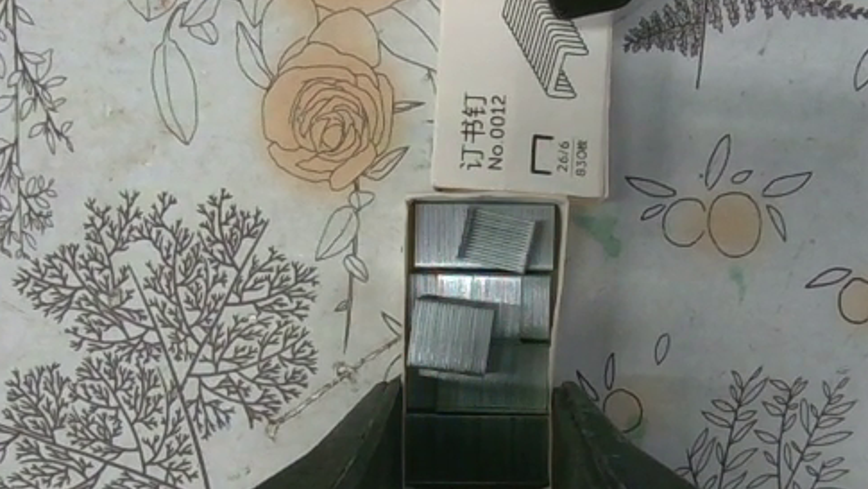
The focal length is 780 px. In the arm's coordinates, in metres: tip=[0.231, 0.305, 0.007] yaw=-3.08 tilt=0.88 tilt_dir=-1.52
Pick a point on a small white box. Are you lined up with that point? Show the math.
Small white box: at (523, 61)
Where the gripper would land if it went straight down: (477, 399)
Gap right in the image: about 0.009 m
Gap up in the image: about 0.060 m
Image right, in the arm's axes = (cos(yaw), sin(yaw)) = (cos(-3.08), sin(-3.08)) = (-0.998, -0.062)
Image up, in the arm's axes = (-sin(yaw), cos(yaw)) = (0.062, -0.998)
Move = gap right * image right + gap up * image up = 0.009 * (-0.998, -0.062) + 0.060 * (0.062, -0.998) = (-0.005, -0.060) m
Target = tip + move = (0.231, 0.305) + (-0.005, -0.060) = (0.226, 0.245) m
Length of the move = sqrt((-0.005)^2 + (-0.060)^2) = 0.060 m
Lined up (within 0.02 m)? 0.060 >= 0.02, so no
